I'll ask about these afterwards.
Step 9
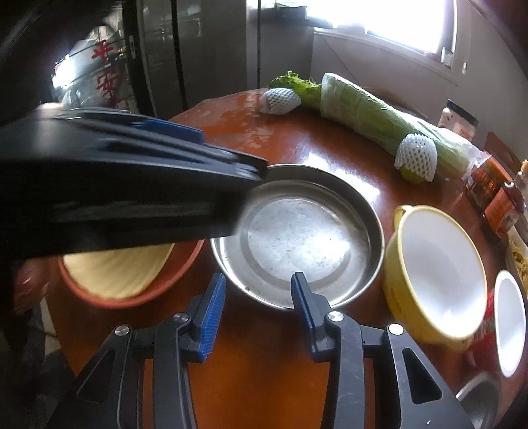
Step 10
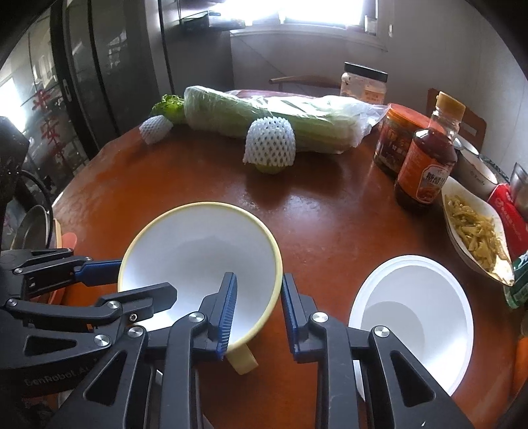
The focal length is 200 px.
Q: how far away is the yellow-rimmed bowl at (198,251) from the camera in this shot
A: Roughly 156 mm from the viewpoint.
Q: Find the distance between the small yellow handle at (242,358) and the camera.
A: The depth is 101 mm.
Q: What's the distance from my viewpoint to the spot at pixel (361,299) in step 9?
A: I'd estimate 136 mm.
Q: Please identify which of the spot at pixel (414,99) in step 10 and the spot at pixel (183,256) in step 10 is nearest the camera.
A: The spot at pixel (183,256) in step 10 is in front.
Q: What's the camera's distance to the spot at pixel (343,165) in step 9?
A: The spot at pixel (343,165) in step 9 sits about 241 mm away.
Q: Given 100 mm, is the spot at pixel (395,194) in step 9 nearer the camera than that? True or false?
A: False
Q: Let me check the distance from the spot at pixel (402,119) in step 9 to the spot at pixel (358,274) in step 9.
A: Around 245 mm.
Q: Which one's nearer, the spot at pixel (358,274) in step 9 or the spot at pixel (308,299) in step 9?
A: The spot at pixel (308,299) in step 9 is the nearer one.
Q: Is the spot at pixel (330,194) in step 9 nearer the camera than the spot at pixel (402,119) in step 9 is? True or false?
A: True
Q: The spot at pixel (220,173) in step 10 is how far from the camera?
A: Approximately 259 mm.
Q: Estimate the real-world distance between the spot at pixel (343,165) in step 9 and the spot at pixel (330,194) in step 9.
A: Somewhere around 84 mm.
